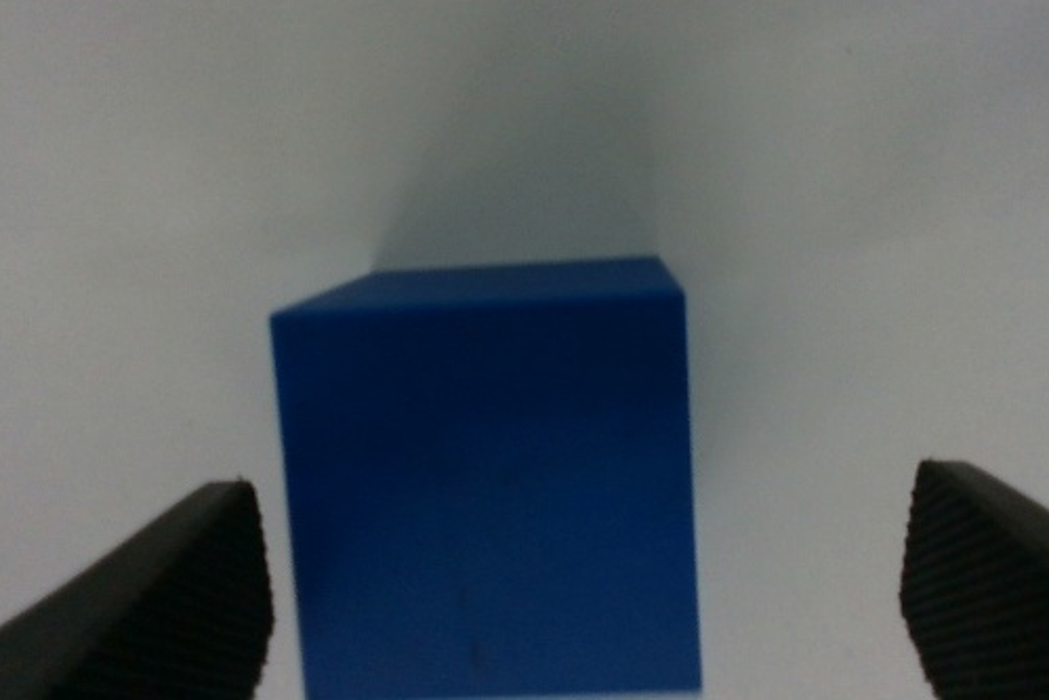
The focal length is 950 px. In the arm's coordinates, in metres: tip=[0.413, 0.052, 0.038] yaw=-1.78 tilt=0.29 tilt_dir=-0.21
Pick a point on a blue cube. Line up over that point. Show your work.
Blue cube: pixel (484, 476)
Where the gripper would land: (595, 568)
Gap right in the image ≈ -0.014 m
Gap up in the image ≈ 0.012 m
Image right, in the arm's axes = (cos(yaw), sin(yaw)) = (cos(-1.78), sin(-1.78)) = (-0.208, -0.978)
Image up, in the arm's axes = (-sin(yaw), cos(yaw)) = (0.978, -0.208)
Move = gap right × image right + gap up × image up = -0.014 × (-0.208, -0.978) + 0.012 × (0.978, -0.208) = (0.015, 0.011) m
Goal = tip + move = (0.413, 0.052) + (0.015, 0.011) = (0.428, 0.063) m
Length of the move = √(0.015² + 0.011²) = 0.019 m
Lined up before the move (within 0.02 m)? 0.019 < 0.02, so yes
